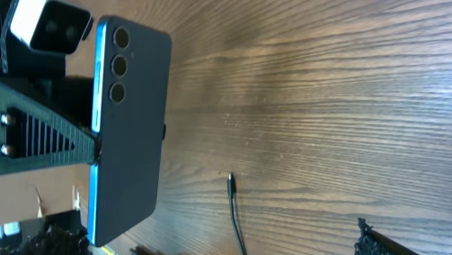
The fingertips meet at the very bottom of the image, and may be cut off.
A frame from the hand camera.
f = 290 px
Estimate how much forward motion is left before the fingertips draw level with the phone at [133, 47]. 13.0 cm
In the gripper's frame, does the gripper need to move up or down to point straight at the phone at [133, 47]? up
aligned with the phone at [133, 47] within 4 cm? no
